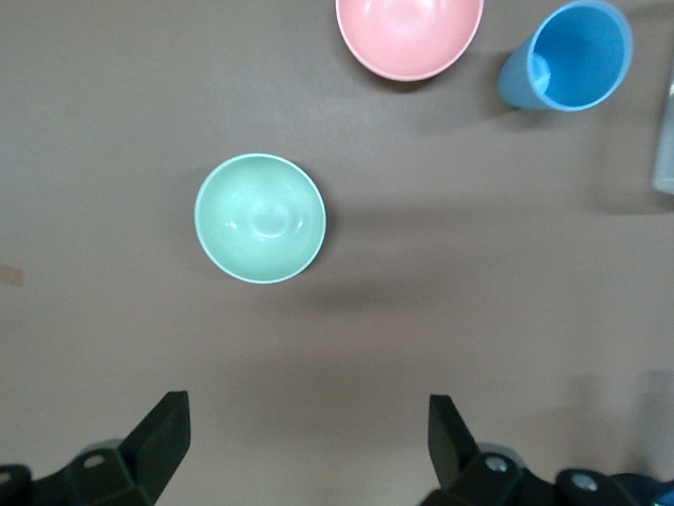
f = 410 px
### Would a small rightward shift of the gripper, as seen by the wrist camera, take it away from or toward the blue cup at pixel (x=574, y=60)?
toward

### Which side of the gripper, right or left, faces toward the blue cup in the camera image?
right

